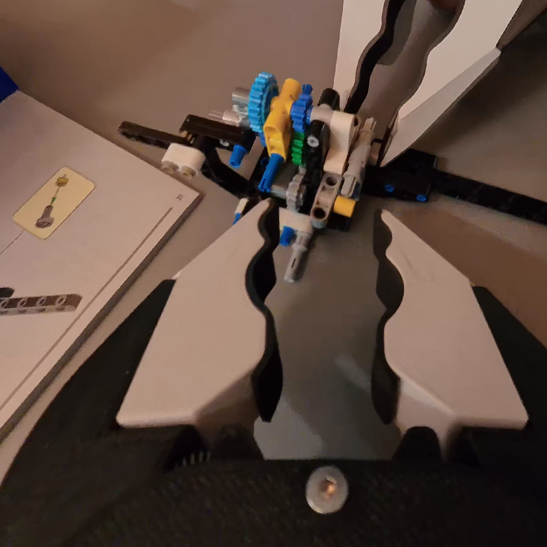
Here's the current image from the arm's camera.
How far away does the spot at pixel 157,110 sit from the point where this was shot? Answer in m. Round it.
~0.21 m.

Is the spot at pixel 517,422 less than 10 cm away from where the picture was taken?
Yes.

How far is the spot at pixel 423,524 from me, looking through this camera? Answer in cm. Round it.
~5 cm.

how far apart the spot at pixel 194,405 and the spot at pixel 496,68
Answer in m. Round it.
~0.24 m.

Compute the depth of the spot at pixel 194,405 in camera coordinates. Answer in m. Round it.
~0.07 m.

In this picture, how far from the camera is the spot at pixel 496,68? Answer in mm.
~189 mm.

